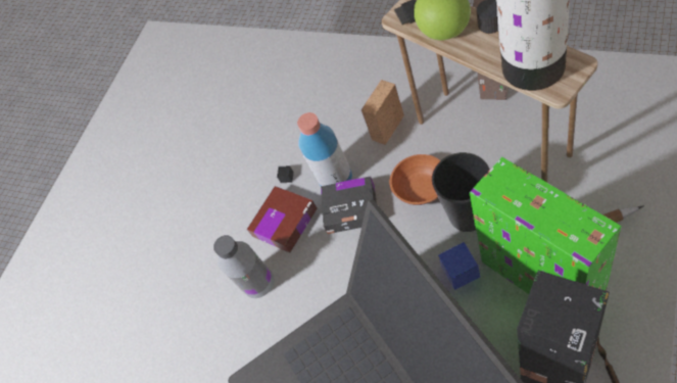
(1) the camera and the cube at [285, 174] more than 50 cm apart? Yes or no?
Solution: yes
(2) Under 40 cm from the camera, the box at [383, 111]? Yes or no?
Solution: no
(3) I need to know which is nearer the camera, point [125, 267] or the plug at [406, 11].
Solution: the plug at [406, 11]
